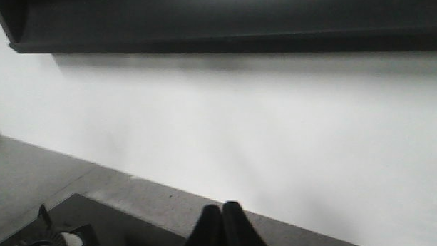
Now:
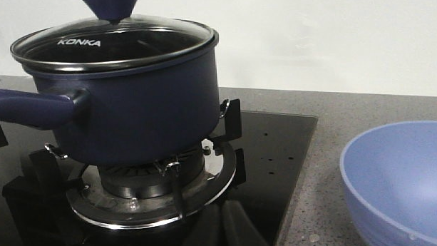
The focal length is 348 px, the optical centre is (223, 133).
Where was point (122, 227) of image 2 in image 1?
out of view
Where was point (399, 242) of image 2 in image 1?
out of view
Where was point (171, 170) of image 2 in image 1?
out of view
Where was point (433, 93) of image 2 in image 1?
out of view
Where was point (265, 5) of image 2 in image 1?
[383, 171]
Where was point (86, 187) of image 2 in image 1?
out of view
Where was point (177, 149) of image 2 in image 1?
out of view
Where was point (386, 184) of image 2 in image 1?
out of view
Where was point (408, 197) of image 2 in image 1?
out of view
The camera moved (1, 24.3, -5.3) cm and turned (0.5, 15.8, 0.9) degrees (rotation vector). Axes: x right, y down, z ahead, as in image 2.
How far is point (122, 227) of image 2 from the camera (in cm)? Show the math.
Match in image 1: out of view, so can't triangulate
Depth ~ 30.8 cm
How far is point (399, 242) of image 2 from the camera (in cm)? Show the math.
Match in image 1: out of view, so can't triangulate
Depth ~ 20.1 cm
